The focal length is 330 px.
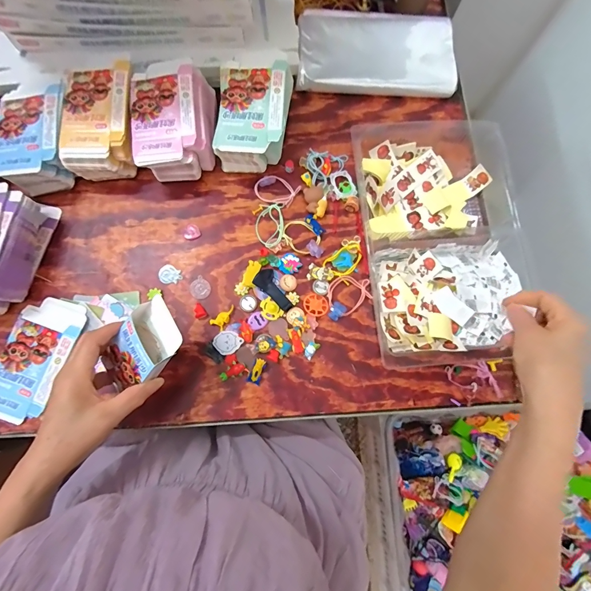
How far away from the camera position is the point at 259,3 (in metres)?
0.512

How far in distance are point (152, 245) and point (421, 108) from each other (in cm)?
46.5

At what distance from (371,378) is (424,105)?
0.435 meters

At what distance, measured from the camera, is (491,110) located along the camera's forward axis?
3.219 ft

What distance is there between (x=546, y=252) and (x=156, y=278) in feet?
3.107

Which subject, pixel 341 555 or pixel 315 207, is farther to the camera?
pixel 315 207

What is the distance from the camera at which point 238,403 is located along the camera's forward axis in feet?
1.369

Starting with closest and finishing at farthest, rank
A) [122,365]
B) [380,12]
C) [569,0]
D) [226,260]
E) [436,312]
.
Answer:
[122,365], [436,312], [226,260], [380,12], [569,0]

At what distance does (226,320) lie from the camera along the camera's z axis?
0.436 meters

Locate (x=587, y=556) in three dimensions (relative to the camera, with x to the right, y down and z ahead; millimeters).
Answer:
(501, 450, 563)

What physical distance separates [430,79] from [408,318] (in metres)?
0.398

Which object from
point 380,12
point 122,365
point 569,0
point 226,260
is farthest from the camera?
point 569,0

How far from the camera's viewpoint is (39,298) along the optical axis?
438mm

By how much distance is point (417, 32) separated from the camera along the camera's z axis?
0.530 metres

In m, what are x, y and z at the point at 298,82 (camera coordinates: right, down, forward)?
(0.005, -0.326, 0.502)

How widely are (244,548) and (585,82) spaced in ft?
3.664

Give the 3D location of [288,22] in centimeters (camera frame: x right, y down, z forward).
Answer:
(-1.1, -43.1, 51.6)

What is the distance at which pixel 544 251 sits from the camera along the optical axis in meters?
0.864

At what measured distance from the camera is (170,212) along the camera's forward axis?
47.5 centimetres

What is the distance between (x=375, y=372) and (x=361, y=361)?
0.023 meters

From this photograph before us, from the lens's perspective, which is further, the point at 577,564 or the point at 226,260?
the point at 577,564

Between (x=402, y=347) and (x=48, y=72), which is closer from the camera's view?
(x=402, y=347)

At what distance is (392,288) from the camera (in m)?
0.408
